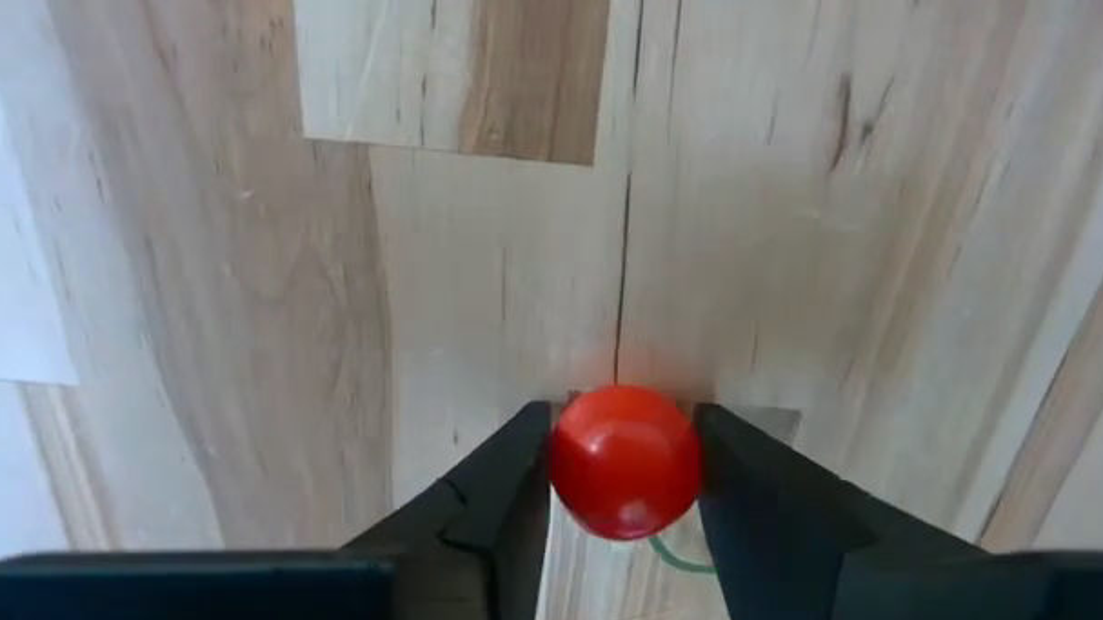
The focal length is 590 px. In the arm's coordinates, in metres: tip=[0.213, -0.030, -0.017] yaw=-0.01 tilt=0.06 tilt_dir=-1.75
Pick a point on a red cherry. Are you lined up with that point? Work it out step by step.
Red cherry: pixel (624, 451)
Where the gripper would land: (633, 434)
Error right in the picture ≈ -0.003 m
Error up in the picture ≈ 0.009 m, ignoring height (the point only appears below the landing spot because of the viewpoint)
Picture right, in the arm's axes = (cos(yaw), sin(yaw)) = (cos(-0.01), sin(-0.01)) = (1.000, -0.010)
Picture up, in the arm's axes = (-sin(yaw), cos(yaw)) = (0.010, 1.000)
Move = error right × picture right + error up × picture up = -0.003 × (1.000, -0.010) + 0.009 × (0.010, 1.000) = (-0.003, 0.009) m
New position = tip + move = (0.213, -0.030) + (-0.003, 0.009) = (0.210, -0.021) m
Length of the move = √((-0.003)² + 0.009²) = 0.009 m
Lined up (within 0.02 m)? 0.009 < 0.02, so yes
